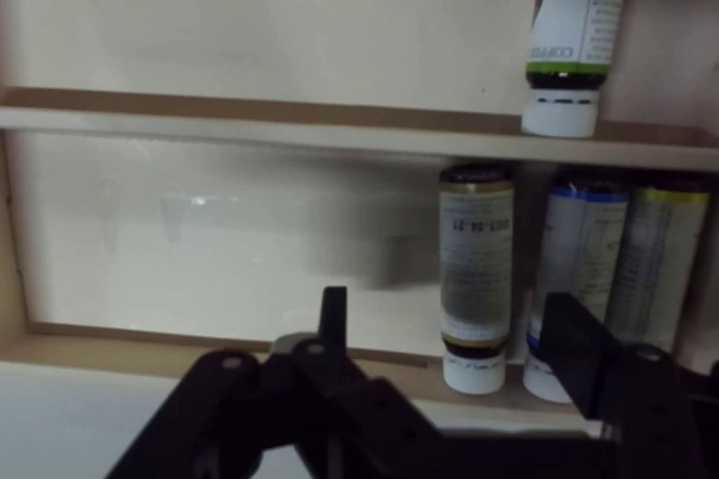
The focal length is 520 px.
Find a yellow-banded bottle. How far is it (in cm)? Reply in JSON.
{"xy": [664, 257], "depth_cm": 16.4}
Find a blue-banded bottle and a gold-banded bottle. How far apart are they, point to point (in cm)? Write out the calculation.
Blue-banded bottle: pixel (580, 239), depth: about 16.5 cm
Gold-banded bottle: pixel (476, 264), depth: about 17.1 cm
Difference across the image: about 3.2 cm
Depth difference = 17.1 - 16.5 = 0.6 cm
Straight-line distance = sqrt(difference across the image^2 + depth difference^2) = sqrt(3.2^2 + 0.6^2) = 3.3 cm
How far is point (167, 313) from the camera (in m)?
0.21
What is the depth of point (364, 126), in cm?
16.7
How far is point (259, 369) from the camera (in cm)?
11.8
